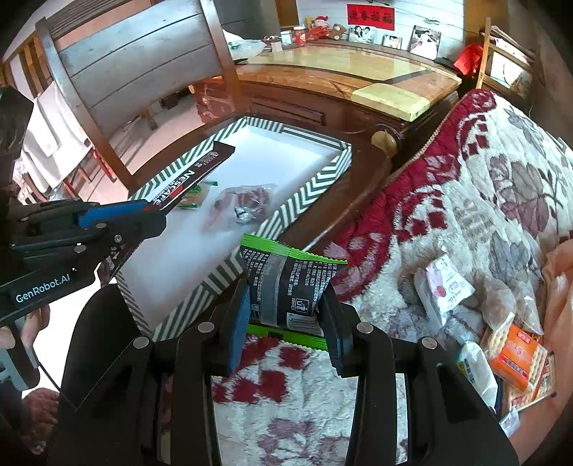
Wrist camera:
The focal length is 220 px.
How much farther into the scene does pixel (276, 162) lie than pixel (310, 407)? Answer in m. Just the number. Answer: 0.174
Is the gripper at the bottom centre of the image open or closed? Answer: The gripper is closed around a package.
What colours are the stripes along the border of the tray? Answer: Dark green and white
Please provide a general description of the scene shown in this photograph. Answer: The photograph shows an indoor room with a floral-patterned cover spread over a piece of furniture, on which several small packages are scattered. To the left, a tray with a striped border holds a few plastic-wrapped items. A wooden table stands in the background, and robotic equipment is visible in the foreground.
How far is the floral blanket @ (466, 201) away from pixel (200, 274)? Answer in m. Just the number. Answer: 0.381
Need depth of the floral blanket @ (466, 201) from the camera. Answer in m. Just the number. Answer: 0.247
